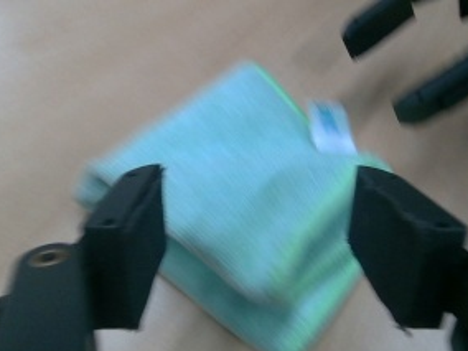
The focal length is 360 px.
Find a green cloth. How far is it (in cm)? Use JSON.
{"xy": [257, 259], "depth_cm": 16.9}
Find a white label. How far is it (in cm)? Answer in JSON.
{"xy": [332, 132], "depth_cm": 22.7}
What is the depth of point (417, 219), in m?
0.076
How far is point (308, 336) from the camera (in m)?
0.165
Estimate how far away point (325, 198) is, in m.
0.189
